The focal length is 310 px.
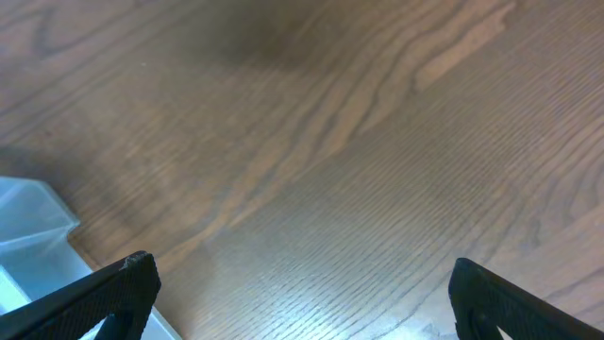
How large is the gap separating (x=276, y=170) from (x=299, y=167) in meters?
0.022

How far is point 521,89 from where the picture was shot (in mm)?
284

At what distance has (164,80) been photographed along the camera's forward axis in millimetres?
301

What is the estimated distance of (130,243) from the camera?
30.0 cm

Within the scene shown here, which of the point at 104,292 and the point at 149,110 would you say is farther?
the point at 149,110

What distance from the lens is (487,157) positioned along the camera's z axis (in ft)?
0.931

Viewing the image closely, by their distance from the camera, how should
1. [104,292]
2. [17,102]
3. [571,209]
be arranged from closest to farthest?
[104,292] < [571,209] < [17,102]

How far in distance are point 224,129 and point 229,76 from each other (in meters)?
0.052

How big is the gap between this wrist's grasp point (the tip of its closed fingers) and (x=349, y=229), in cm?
20.1

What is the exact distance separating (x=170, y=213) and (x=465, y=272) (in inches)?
10.80

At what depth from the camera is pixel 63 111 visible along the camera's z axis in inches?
12.06

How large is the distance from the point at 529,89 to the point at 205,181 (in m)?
0.319

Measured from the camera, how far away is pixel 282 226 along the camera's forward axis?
0.959 ft

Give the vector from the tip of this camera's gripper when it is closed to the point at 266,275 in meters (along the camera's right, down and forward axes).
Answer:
(-0.031, 0.067, 0.197)

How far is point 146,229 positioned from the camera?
0.299 meters

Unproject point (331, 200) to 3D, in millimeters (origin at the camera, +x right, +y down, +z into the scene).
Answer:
(31, 30, 290)

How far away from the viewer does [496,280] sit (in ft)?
0.248

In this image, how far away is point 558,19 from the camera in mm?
283

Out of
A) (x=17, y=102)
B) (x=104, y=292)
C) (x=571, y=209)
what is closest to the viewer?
(x=104, y=292)

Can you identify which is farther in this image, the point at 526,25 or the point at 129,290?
the point at 526,25

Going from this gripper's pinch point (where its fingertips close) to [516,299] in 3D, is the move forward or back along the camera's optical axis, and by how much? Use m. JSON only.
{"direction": "back", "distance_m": 0.028}

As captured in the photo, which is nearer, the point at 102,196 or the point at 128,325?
the point at 128,325

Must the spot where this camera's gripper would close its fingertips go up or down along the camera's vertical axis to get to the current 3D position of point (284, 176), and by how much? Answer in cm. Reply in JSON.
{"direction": "up", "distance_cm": 2.8}

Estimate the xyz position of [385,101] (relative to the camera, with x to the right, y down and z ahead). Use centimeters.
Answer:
(8.2, -6.4, 29.0)

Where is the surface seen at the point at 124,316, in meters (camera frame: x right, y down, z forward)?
(-0.048, 0.040, 0.083)

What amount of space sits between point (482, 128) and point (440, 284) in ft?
0.495

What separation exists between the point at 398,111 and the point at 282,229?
0.513 feet
